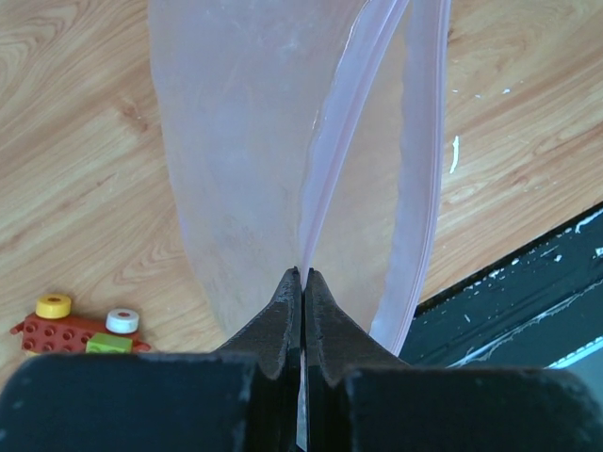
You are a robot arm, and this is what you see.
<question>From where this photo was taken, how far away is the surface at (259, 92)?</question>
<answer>32.6 cm</answer>
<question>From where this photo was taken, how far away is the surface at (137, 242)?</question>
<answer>37.6 cm</answer>
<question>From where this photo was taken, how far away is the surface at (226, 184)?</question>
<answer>33.9 cm</answer>
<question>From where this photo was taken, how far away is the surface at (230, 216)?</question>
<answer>34.0 cm</answer>
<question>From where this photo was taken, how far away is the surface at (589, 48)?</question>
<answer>35.5 cm</answer>
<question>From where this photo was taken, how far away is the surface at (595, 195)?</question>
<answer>37.7 cm</answer>
